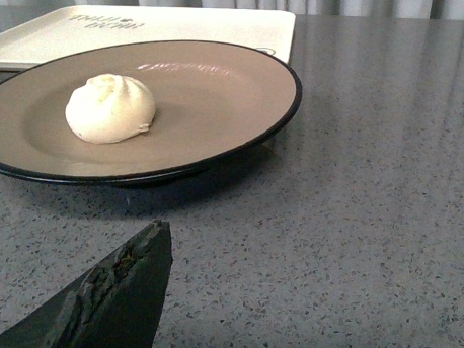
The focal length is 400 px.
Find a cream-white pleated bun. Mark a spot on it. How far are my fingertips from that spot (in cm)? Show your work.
Where the fingertips would meet: at (323, 233), depth ~ 10.0 cm
Cream-white pleated bun: at (109, 108), depth ~ 26.2 cm
Ahead = object depth - fingertip depth = 26.2 - 10.0 = 16.2 cm
Right of the fingertips ~ -12.6 cm
Down from the fingertips ~ -4.5 cm
Total distance = sqrt(ahead**2 + right**2 + down**2) = sqrt(16.2**2 + (-12.6)**2 + (-4.5)**2) = 21.0 cm
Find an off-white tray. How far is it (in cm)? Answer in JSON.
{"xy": [89, 30], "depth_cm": 59.7}
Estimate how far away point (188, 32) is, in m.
0.590
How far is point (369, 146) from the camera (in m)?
0.324
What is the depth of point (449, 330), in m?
0.182
